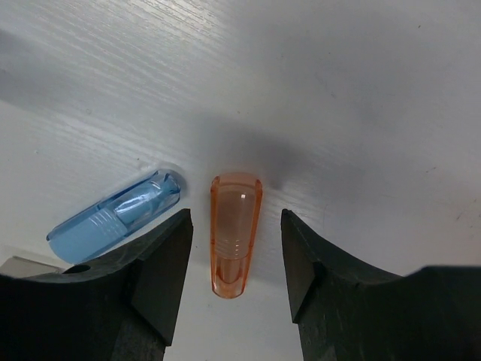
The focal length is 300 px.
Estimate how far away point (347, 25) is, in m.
0.12
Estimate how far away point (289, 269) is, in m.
0.12
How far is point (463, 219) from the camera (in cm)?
17.0
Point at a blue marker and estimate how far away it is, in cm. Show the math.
Position in the image: (116, 216)
Edge pixels: (106, 198), (128, 236)
Apparent size = sqrt((128 - 106)**2 + (236 - 198)**2) = 44 px
True size ~ 2.4 cm
Depth = focal length * true size / apparent size = 300 * 2.4 / 44 = 16.4 cm
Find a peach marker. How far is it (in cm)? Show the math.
Position in the image: (235, 237)
Edge pixels: (210, 235), (255, 236)
Apparent size = sqrt((255 - 210)**2 + (236 - 235)**2) = 45 px
True size ~ 2.5 cm
Depth = focal length * true size / apparent size = 300 * 2.5 / 45 = 16.7 cm
